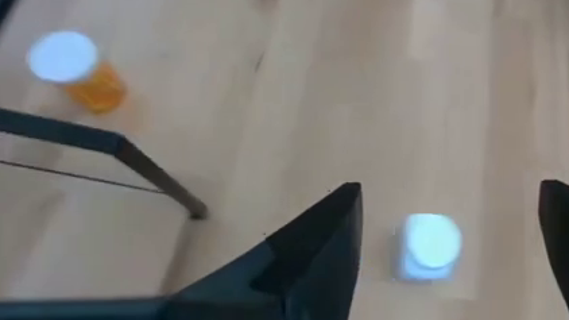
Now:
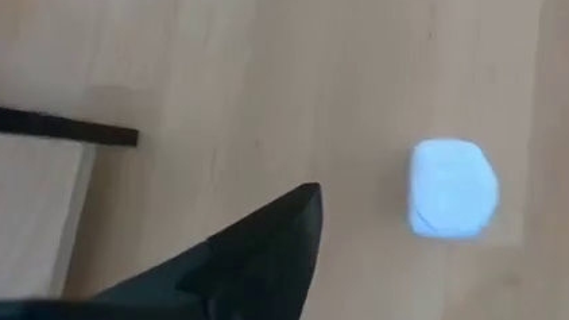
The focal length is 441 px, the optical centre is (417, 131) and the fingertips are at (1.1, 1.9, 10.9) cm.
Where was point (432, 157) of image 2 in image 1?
[421, 217]
